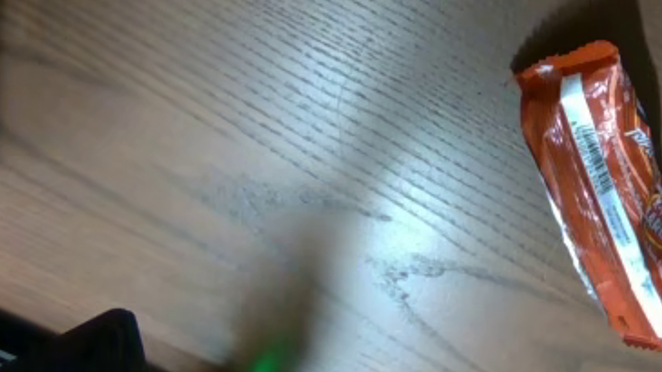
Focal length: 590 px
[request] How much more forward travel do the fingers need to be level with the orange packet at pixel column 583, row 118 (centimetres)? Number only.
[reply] 14.3
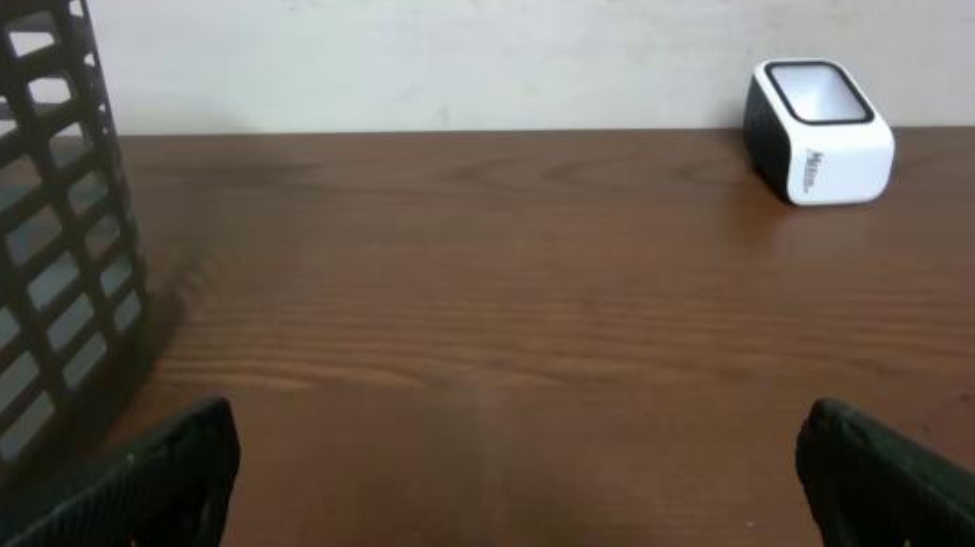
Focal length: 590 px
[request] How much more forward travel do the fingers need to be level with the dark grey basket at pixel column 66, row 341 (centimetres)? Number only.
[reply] 15.7
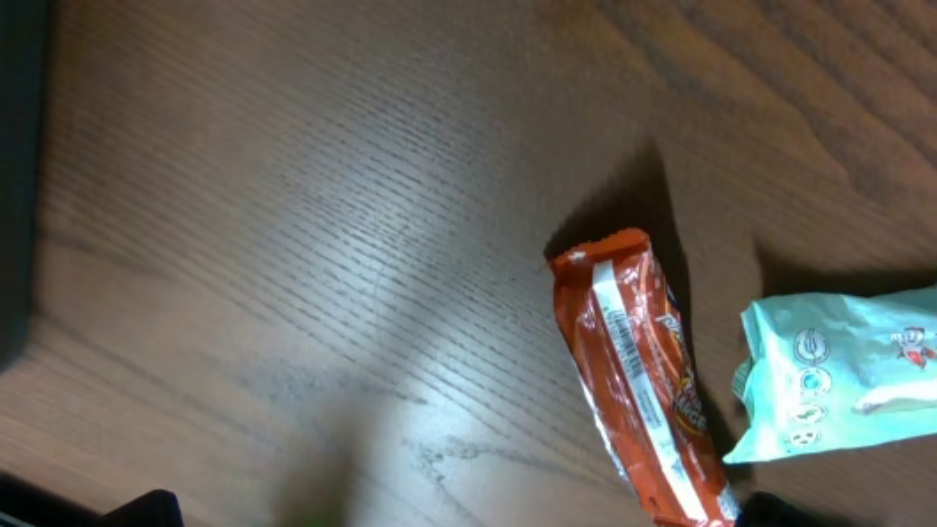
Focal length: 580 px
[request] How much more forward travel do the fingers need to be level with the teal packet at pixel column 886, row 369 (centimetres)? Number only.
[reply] 11.5
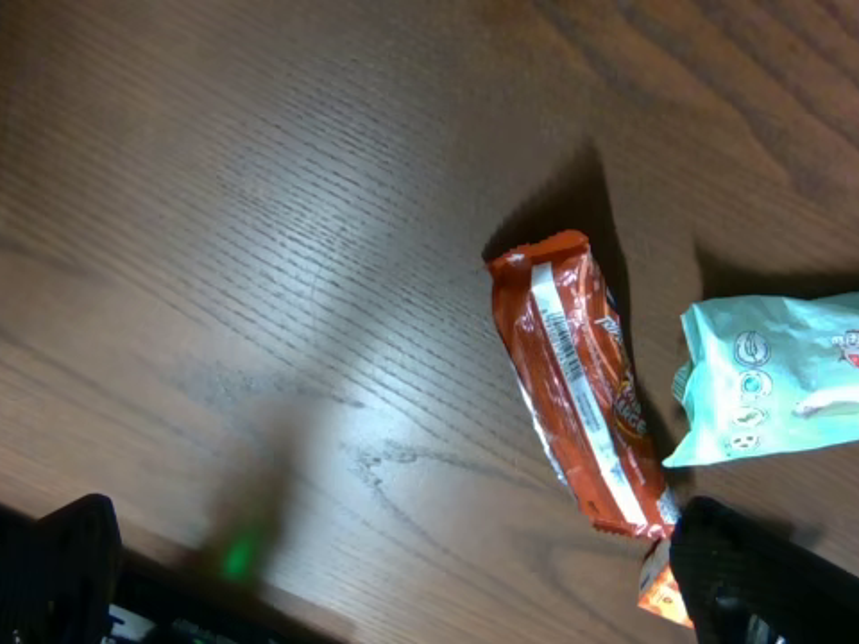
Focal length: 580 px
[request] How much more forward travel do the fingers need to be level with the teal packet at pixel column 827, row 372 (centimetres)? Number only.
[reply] 11.4
